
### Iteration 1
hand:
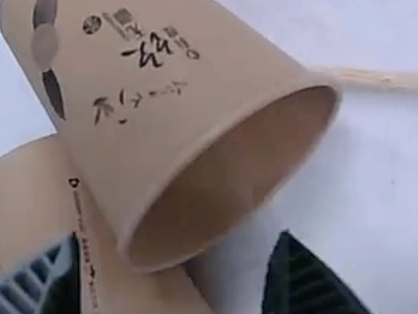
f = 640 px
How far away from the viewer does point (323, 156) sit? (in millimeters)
194 millimetres
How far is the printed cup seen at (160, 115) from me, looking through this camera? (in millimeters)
140 millimetres
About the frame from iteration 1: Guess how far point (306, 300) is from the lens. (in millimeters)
115 millimetres

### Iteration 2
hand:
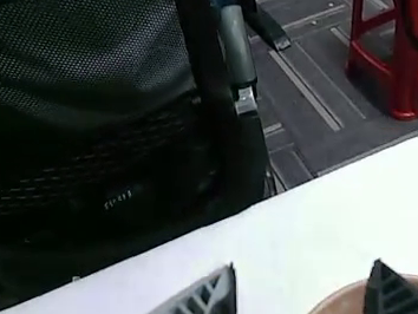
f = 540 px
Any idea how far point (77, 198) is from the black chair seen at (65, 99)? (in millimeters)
164 millimetres
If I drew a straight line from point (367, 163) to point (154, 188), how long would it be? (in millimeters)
394 millimetres
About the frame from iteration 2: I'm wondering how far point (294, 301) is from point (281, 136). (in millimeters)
1025 millimetres
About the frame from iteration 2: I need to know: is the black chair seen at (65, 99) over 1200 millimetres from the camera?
nope
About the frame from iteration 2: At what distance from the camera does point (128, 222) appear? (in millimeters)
797 millimetres
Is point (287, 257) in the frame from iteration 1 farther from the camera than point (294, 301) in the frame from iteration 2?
nope
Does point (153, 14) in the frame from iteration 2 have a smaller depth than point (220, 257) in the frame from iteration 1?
nope
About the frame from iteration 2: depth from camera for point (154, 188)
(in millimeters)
772 millimetres
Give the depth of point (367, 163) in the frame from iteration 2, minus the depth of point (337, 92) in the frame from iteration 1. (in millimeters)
275 millimetres
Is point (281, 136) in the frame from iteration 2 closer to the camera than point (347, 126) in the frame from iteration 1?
nope
